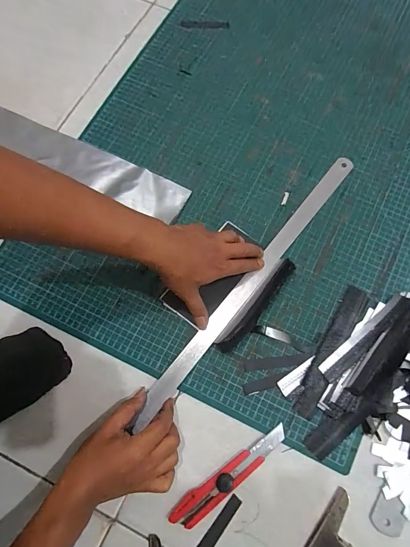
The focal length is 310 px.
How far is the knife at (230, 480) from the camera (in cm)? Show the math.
Edges: (171, 523), (281, 423)
Actual span parallel to the image plane ~ 19.1 cm
Apparent span = sqrt((281 - 171)**2 + (523 - 423)**2) = 149 px
Distance = focal length * actual span / apparent span = 310 * 19.1 / 149 = 39.7 cm
